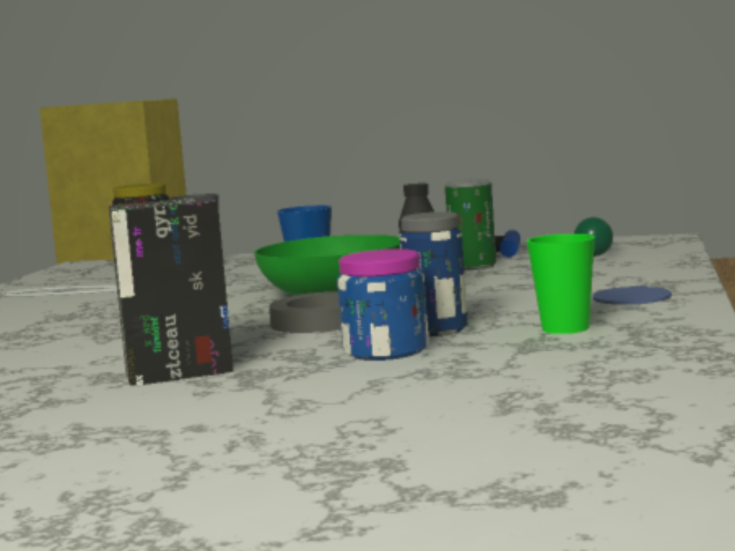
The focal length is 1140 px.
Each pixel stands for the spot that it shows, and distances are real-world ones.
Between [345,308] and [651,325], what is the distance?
31.5cm

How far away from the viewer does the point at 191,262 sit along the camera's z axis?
1087 mm

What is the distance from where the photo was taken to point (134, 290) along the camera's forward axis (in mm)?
1077

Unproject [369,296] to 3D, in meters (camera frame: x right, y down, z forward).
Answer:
(0.003, 0.020, 1.093)

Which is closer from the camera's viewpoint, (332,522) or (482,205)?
(332,522)

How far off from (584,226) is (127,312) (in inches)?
29.56

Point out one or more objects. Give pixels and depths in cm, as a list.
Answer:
- cup (563, 280): 113.9 cm
- box (171, 290): 108.6 cm
- ball (600, 233): 159.4 cm

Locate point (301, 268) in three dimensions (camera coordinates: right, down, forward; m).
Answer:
(-0.079, -0.008, 1.399)

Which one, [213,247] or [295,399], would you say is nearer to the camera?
[295,399]

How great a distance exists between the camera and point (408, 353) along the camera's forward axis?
110.9cm

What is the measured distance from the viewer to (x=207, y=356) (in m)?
1.10

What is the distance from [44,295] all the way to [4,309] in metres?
0.09

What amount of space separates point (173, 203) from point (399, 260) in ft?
0.72

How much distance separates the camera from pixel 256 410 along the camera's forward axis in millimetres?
972

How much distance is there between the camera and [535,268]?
45.45 inches

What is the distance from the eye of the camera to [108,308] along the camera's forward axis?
59.98 inches

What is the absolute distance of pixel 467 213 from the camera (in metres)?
1.58

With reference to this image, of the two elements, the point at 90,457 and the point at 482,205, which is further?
the point at 482,205
